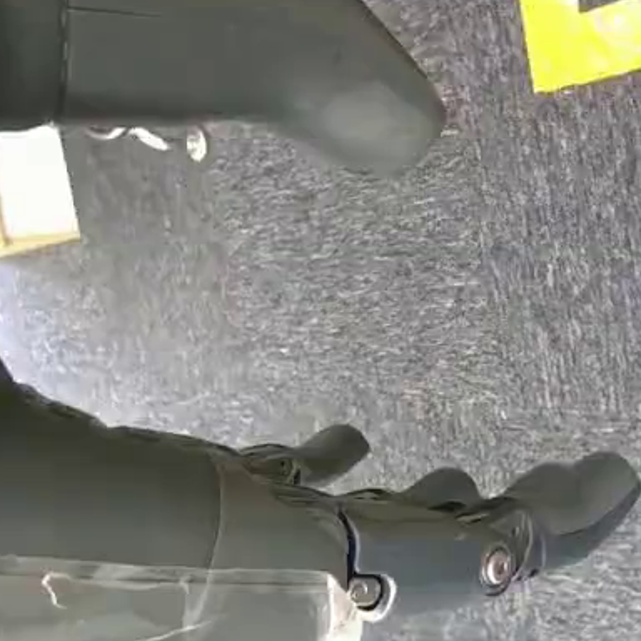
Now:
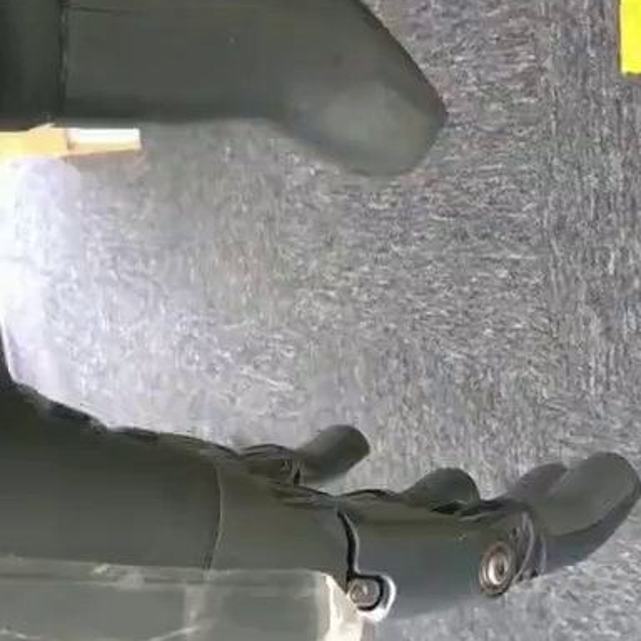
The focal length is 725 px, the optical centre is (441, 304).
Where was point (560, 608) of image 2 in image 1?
[547, 634]
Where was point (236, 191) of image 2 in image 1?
[179, 263]
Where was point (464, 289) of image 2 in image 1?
[414, 324]
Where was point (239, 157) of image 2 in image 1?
[180, 230]
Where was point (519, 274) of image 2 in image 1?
[465, 300]
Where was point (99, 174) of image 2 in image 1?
[39, 269]
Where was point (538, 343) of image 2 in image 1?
[490, 365]
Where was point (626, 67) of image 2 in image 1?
[538, 88]
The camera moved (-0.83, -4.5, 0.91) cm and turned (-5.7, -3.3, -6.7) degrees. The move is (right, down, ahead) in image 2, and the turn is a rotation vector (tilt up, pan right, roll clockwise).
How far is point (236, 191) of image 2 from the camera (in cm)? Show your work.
Same point in image 1: (179, 263)
Lens distortion: small
Corrected for the turn = (179, 263) rotated by (5.7, 3.3, 6.7) degrees = (233, 164)
Shift in y = 164 - 191 = -27 px
Pixels from centre = 164 - 304 = -140 px
Depth = (focal length * move down - pixels from centre * move ahead) / shift = (725 * (-4.5) - (-140) * 0.91) / (-27) = (-3262.5 - (-127.4)) / (-27) = -3135.1 / (-27) = 116.1 cm
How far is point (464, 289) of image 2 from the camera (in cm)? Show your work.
Same point in image 1: (414, 324)
Lens distortion: small
Corrected for the turn = (414, 324) rotated by (5.7, 3.3, 6.7) degrees = (458, 251)
Shift in y = 251 - 289 = -38 px
Pixels from centre = 251 - 304 = -53 px
Depth = (focal length * move down - pixels from centre * move ahead) / shift = (725 * (-4.5) - (-53) * 0.91) / (-38) = (-3262.5 - (-48.23)) / (-38) = -3214.27 / (-38) = 84.6 cm
